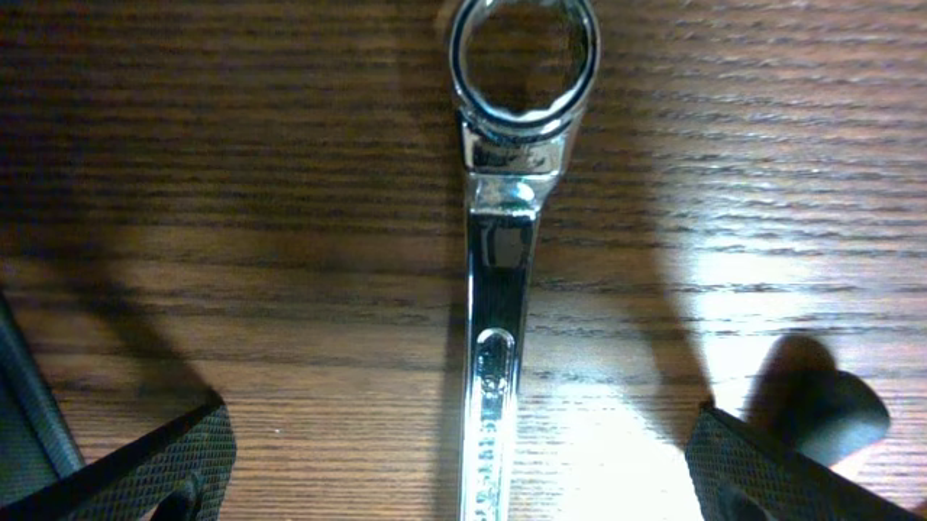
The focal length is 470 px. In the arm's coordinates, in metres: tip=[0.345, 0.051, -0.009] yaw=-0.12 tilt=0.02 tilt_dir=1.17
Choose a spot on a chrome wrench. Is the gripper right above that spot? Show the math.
Chrome wrench: pixel (498, 333)
Where the gripper would land: (458, 431)
Error right in the image ≈ 0.007 m
Error up in the image ≈ 0.025 m
Image right, in the arm's axes = (cos(yaw), sin(yaw)) = (cos(-0.12), sin(-0.12)) = (0.993, -0.120)
Image up, in the arm's axes = (-sin(yaw), cos(yaw)) = (0.120, 0.993)
Move = error right * image right + error up * image up = 0.007 * (0.993, -0.120) + 0.025 * (0.120, 0.993) = (0.010, 0.024) m
New position = tip + move = (0.345, 0.051) + (0.010, 0.024) = (0.355, 0.075) m
Length of the move = sqrt(0.010^2 + 0.024^2) = 0.026 m
Lined up (within 0.02 m)? 0.026 >= 0.02, so no
